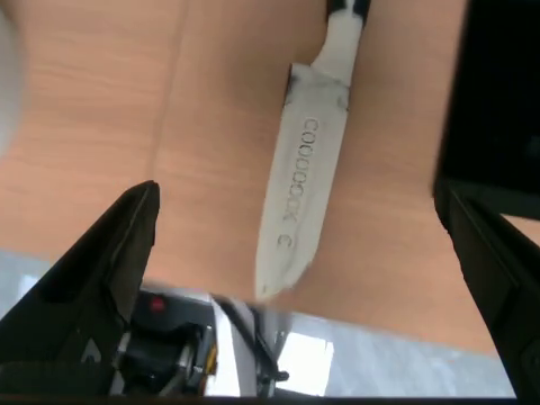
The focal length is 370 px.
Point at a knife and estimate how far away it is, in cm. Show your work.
Pixel: (302, 192)
Endpoints: (276, 144), (338, 157)
Size in the image = √((338 - 276)² + (157 - 144)²) = 63 px
Actual size ≈ 4.6 cm
Depth = focal length × actual size / size in the image = 370 × 4.6 / 63 = 27.0 cm
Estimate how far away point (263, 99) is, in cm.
28.3
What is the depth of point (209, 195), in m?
0.281
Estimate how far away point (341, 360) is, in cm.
101.0
